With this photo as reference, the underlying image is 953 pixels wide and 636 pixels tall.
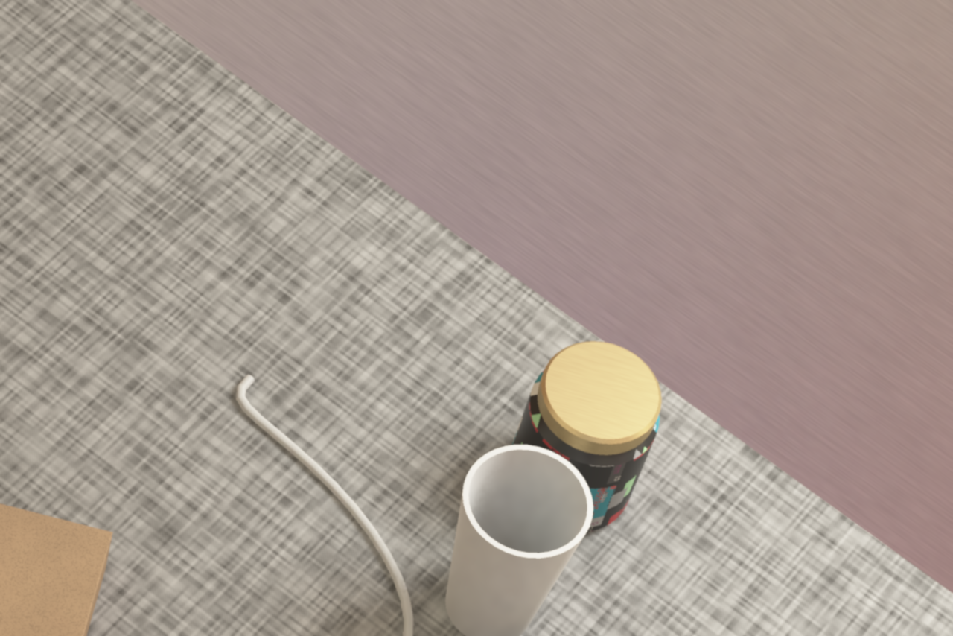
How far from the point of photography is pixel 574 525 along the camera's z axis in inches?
78.80

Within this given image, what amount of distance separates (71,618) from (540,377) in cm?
29.7

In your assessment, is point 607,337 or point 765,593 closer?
point 765,593

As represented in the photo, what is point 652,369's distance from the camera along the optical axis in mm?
3262

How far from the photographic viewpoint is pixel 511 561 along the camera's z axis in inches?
77.29

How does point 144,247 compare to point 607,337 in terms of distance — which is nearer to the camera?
point 144,247

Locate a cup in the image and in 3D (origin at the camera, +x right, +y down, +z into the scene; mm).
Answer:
(518,518), at (23, 110, 2041)

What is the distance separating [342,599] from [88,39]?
409 mm

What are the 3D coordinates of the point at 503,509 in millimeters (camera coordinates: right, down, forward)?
(15, 105, 2035)

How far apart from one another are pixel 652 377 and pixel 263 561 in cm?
23.8

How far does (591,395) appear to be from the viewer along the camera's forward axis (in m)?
2.04

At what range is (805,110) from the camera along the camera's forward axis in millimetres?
3464

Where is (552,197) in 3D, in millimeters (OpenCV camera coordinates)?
(68, -109, 3350)

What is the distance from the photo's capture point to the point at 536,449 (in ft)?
6.55

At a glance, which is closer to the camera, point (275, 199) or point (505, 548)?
point (505, 548)

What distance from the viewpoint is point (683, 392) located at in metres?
3.25

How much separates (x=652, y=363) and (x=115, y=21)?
1102mm

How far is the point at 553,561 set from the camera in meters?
1.97
